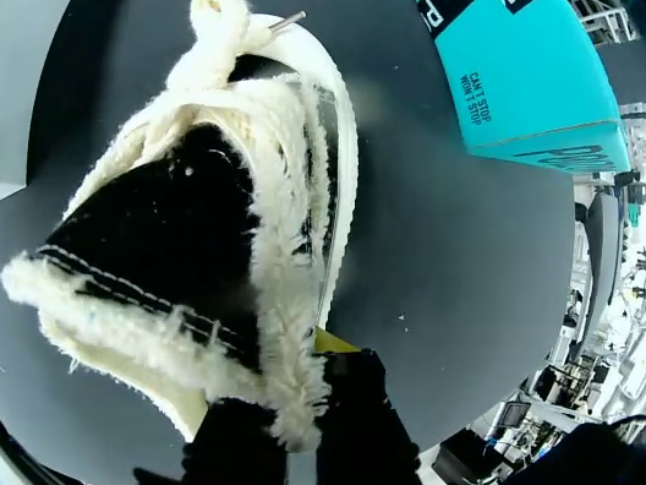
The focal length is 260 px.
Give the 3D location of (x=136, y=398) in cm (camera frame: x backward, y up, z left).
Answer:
(-13.6, -12.6, 14.4)

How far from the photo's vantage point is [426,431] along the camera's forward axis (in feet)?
0.779

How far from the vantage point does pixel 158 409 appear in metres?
0.142

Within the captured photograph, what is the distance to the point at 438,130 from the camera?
0.194 m

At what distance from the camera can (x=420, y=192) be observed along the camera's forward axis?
0.192 meters

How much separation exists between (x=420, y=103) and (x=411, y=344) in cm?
20.7

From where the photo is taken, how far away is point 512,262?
0.246m

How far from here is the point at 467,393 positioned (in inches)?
9.94

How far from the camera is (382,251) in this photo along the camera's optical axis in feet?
0.608

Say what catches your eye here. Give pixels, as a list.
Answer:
- teal box (523, 65)
- shoe (217, 213)

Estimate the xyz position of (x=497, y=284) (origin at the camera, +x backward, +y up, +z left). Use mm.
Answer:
(-239, -48, -196)

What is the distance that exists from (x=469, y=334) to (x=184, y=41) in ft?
1.215

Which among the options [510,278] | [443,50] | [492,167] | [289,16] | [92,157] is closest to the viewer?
[92,157]

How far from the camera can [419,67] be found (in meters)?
0.185

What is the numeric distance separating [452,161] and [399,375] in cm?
19.6

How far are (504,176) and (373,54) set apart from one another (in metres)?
0.190

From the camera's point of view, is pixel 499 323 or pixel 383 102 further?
pixel 499 323

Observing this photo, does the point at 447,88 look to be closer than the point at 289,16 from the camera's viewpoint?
No
